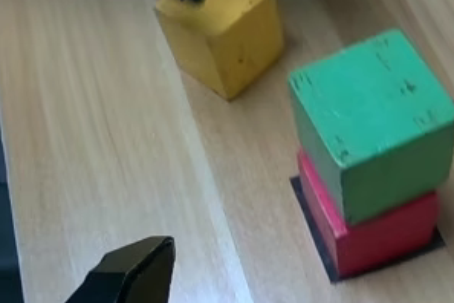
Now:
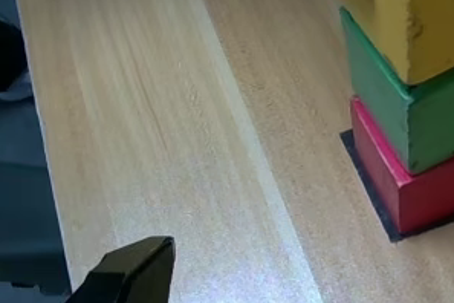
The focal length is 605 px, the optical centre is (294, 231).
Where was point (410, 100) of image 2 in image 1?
[343, 165]
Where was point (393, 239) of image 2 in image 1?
[333, 281]
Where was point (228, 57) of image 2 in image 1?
[189, 98]
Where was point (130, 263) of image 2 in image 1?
on the gripper
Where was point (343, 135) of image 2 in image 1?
[292, 180]
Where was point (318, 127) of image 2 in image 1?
[270, 171]
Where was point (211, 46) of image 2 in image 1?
[174, 87]
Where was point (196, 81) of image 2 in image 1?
[157, 120]
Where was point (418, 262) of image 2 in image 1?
out of view
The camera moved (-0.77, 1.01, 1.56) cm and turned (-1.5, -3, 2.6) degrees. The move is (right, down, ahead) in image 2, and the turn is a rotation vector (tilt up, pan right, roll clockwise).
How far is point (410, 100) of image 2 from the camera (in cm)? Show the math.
Same point in image 1: (343, 165)
Lens distortion: small
Without the rotation = (343, 165) rotated by (1.5, 3, -2.6) degrees = (372, 146)
Disparity in y = 146 − 100 = 46 px
Pixels from centre = 146 − 231 = -85 px
Depth = (focal length × move down − pixels from centre × move ahead) / disparity = (605 × 1.01 − (-85) × 1.56) / 46 = (611.05 − (-132.6)) / 46 = 743.65 / 46 = 16.2 cm
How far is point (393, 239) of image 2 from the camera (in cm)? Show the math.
Same point in image 1: (333, 281)
Lens distortion: small
Without the rotation = (333, 281) rotated by (1.5, 3, -2.6) degrees = (367, 263)
Disparity in x = 367 − 393 = -26 px
Pixels from centre = 367 − 294 = 73 px
Depth = (focal length × move right − pixels from centre × move ahead) / disparity = (605 × (-0.77) − 73 × 1.56) / (-26) = (-465.85 − 113.88) / (-26) = -579.73 / (-26) = 22.3 cm
